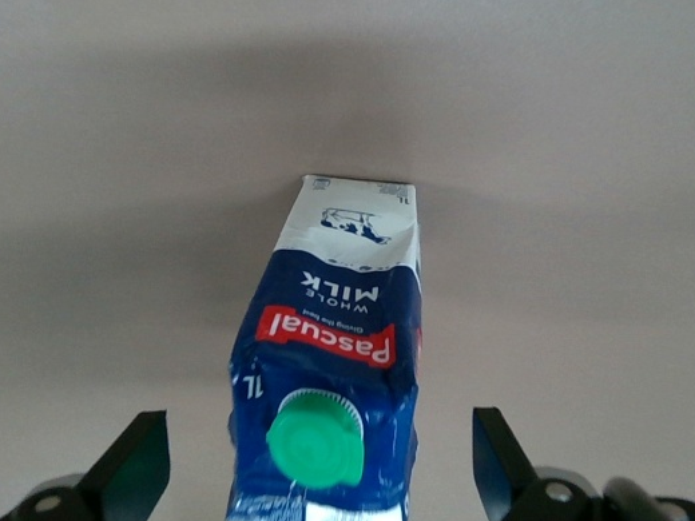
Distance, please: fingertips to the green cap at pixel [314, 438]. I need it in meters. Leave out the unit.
0.014
